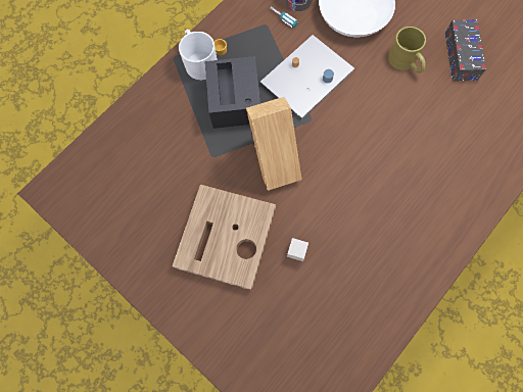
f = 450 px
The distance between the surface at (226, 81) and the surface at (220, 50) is 0.113 metres.
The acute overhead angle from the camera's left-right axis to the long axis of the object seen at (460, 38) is 90°.
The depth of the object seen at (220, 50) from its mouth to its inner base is 0.018 metres.
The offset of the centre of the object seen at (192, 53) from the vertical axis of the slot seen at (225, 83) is 0.121 metres.
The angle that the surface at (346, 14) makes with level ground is 0°.
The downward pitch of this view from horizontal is 73°.
